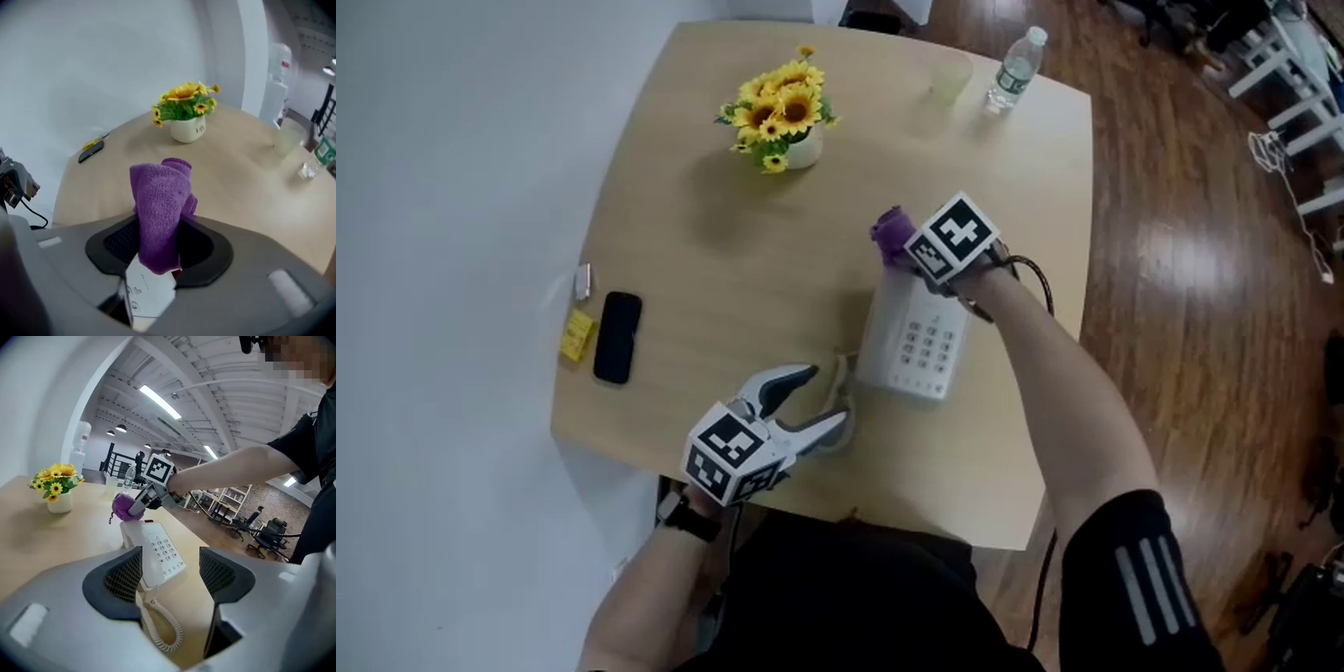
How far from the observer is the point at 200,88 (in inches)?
8.33

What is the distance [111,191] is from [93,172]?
0.165m

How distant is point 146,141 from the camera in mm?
385

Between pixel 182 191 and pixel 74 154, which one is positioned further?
pixel 74 154

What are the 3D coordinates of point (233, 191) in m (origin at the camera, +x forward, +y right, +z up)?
(0.200, 0.147, -0.054)

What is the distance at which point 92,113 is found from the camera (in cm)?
44.5

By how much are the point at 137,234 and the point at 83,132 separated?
701 millimetres

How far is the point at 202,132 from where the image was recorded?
1.054 feet

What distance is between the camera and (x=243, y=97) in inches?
23.06

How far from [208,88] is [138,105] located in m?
0.463

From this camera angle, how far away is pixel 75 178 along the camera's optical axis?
35.1 cm

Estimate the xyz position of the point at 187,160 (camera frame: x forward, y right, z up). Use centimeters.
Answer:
(28.2, 5.6, 2.2)

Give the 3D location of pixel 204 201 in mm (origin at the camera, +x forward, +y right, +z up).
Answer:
(203, 79, -73)

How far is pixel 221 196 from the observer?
0.660 feet

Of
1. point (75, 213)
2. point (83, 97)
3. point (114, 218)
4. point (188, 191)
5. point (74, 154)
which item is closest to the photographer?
point (114, 218)

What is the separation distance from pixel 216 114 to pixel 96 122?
2.194 ft

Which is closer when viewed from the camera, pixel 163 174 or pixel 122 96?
pixel 163 174

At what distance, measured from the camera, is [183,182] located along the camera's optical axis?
0.093 m

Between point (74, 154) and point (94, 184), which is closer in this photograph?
point (94, 184)

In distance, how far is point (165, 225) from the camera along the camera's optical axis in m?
0.074

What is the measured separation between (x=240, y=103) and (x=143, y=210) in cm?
100.1

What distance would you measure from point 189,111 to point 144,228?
0.301 metres

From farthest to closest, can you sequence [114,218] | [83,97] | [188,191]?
[83,97], [188,191], [114,218]
